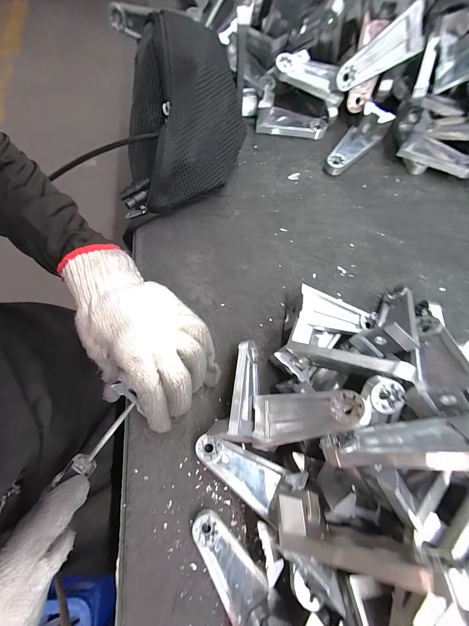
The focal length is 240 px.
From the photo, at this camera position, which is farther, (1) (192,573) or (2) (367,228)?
(2) (367,228)

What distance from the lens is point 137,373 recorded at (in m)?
0.192

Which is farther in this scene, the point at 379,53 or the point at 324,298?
the point at 379,53

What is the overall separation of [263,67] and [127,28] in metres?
0.209

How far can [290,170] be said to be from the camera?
1.147 feet

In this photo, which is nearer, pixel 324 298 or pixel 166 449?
pixel 166 449

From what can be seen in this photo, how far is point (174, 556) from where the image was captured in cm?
19.4

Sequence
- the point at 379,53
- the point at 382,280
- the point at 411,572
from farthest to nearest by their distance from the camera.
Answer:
the point at 379,53
the point at 382,280
the point at 411,572

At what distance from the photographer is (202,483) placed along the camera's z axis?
0.215 m

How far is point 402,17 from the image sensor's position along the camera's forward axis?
31.0 centimetres

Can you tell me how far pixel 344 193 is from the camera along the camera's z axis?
34.2cm

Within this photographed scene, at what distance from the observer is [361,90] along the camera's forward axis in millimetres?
354

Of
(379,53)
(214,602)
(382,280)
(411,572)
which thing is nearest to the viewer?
(411,572)

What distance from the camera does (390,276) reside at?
0.302 meters

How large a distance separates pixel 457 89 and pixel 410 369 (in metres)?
0.393

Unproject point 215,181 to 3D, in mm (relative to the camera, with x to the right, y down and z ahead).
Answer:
(-25, -156, 311)

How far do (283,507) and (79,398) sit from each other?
26.8cm

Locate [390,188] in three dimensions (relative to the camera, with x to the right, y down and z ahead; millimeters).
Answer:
(205, -161, 349)

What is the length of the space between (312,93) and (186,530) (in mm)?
537

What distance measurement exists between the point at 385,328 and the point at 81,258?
26.8 cm

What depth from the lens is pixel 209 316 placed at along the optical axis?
0.275m

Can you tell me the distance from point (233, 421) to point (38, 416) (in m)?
0.214

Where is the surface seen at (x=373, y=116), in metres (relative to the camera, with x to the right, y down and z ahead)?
(0.182, -0.254, 0.355)
